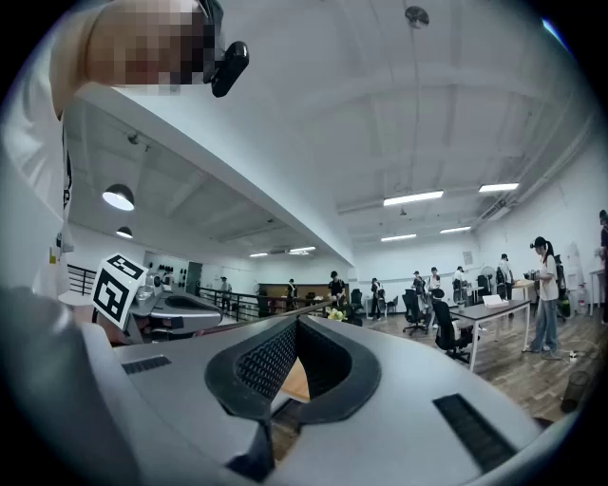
How far away does pixel <407, 294> sit from the point where this was shot?
3.15 meters
Tell me which of pixel <384, 285> and pixel <409, 304> is more distant from the lens.
pixel <384, 285>
whats closer to the camera pixel <277, 130> or pixel <329, 171>
pixel <277, 130>
Give me the depth of pixel <416, 304>.
2.83 meters
What's the distance to pixel <318, 143> from the camera position?
2.36 meters
So how far is pixel <277, 130> from pixel <318, 143>?
0.98 meters
